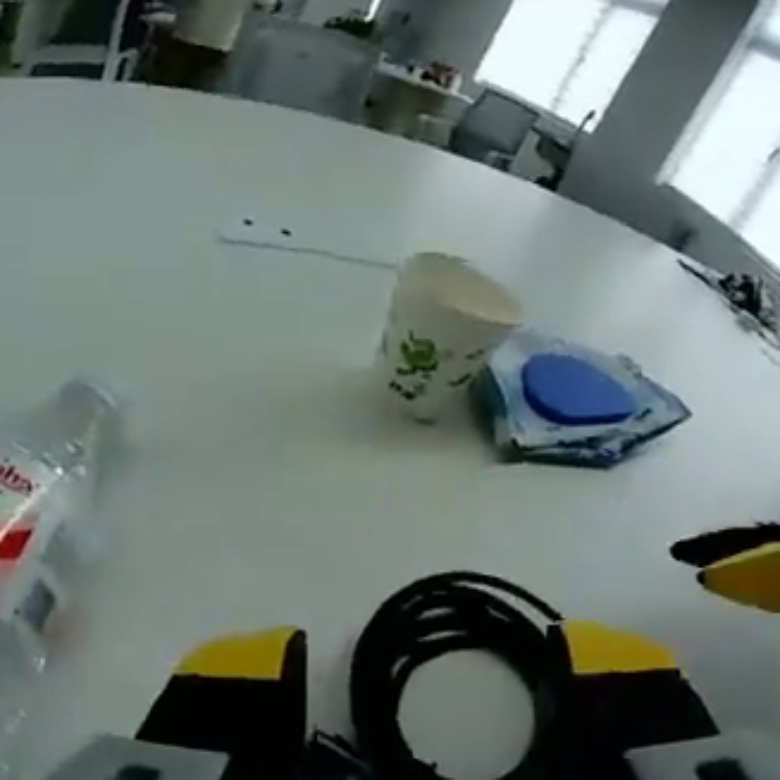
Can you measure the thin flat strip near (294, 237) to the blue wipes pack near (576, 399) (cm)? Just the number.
27.0
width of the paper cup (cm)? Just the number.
6.2
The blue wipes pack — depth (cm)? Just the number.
36.3
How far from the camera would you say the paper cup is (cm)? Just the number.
25.6
